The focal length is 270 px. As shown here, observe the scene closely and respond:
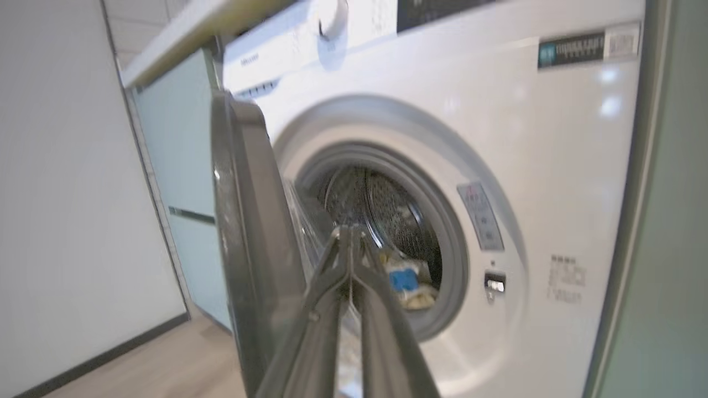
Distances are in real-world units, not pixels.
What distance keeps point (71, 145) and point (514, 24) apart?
3.888 feet

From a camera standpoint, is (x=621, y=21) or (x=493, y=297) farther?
(x=493, y=297)

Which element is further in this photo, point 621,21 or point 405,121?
point 405,121

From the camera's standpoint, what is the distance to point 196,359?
2.896 feet

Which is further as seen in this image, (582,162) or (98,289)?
(98,289)

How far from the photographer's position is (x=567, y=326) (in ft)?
0.810

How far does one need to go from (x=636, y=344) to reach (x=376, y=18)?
40.7 centimetres

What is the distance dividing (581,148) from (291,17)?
0.388m

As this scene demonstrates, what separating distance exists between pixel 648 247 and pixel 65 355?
4.731 ft

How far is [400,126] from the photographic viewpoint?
1.050ft

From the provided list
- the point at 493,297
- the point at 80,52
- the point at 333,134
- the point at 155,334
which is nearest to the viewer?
the point at 493,297

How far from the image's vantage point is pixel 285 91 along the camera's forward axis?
1.413 feet

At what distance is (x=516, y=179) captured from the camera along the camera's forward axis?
0.819 ft

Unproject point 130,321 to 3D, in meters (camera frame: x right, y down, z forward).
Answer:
(-0.821, 0.464, 0.976)

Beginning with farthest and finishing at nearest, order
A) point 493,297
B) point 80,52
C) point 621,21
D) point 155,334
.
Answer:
point 155,334, point 80,52, point 493,297, point 621,21

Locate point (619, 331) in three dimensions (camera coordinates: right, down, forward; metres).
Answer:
(0.235, 0.118, 0.222)

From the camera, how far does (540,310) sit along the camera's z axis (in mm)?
261

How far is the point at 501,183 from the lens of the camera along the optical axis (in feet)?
0.855

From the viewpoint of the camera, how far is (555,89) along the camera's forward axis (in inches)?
8.52

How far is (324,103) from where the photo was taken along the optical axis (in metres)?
0.387

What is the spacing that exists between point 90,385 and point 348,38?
1230 mm

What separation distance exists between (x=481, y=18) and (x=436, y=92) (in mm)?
74

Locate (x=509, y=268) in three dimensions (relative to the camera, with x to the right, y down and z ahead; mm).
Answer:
(169, 76, 284)
